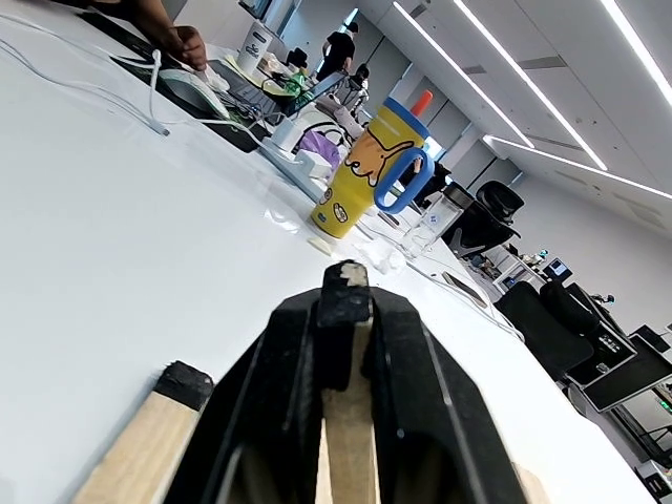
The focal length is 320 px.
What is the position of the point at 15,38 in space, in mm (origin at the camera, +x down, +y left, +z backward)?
(-262, 363, -337)

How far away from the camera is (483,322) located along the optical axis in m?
0.703

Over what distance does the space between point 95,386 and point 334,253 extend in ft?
1.117

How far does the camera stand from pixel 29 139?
0.777 feet

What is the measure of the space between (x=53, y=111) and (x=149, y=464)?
0.333m

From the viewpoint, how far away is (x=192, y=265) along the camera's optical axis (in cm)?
24.8

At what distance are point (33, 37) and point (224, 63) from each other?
80.1 cm

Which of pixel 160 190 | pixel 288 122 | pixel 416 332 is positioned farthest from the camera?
pixel 288 122

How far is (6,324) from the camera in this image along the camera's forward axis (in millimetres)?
138

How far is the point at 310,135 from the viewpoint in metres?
0.662

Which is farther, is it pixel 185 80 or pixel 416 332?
pixel 185 80

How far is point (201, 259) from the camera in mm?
259

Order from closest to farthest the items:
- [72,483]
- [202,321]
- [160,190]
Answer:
[72,483], [202,321], [160,190]

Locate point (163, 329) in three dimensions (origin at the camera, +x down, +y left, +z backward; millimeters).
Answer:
(33, 107, -189)

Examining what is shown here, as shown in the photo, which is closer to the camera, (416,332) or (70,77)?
(416,332)

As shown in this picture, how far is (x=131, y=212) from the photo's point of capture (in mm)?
249

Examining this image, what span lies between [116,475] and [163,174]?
0.955 ft

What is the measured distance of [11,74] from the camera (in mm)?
284

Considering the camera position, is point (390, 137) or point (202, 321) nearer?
point (202, 321)

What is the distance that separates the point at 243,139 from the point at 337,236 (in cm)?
27.1

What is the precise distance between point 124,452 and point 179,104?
0.548 m

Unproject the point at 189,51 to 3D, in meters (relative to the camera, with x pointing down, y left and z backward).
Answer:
(-0.453, 0.311, -0.648)

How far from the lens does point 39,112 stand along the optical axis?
0.269 m
